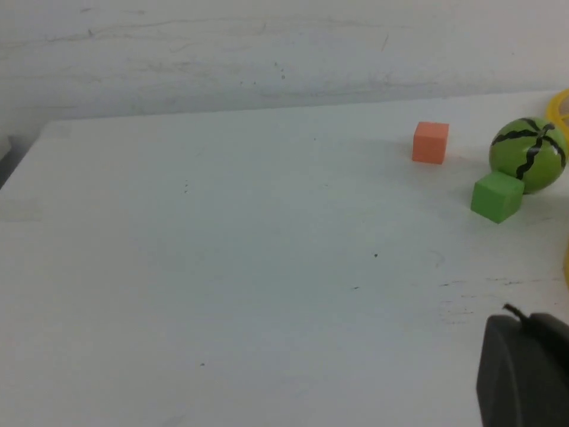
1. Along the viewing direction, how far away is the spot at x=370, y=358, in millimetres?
406 mm
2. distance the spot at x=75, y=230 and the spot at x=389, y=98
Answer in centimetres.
47.1 cm
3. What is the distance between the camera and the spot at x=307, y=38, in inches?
29.2 in
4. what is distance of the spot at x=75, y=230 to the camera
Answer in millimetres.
573 mm
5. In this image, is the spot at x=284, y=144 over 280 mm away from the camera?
yes
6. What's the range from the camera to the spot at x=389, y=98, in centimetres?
78.9 cm
